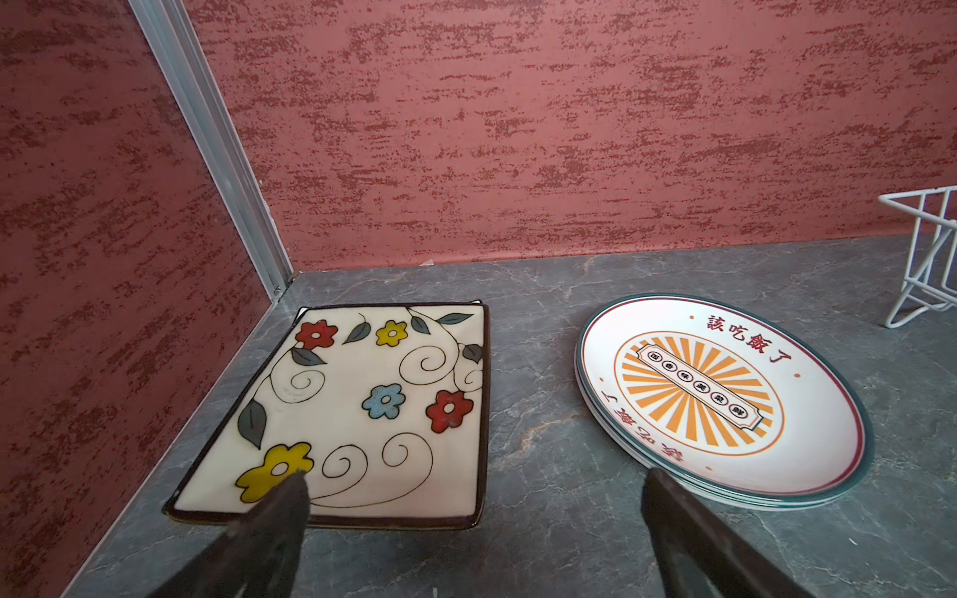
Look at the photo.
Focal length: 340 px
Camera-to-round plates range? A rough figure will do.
280 mm
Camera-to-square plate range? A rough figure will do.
287 mm
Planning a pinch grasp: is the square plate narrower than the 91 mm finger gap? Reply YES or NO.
NO
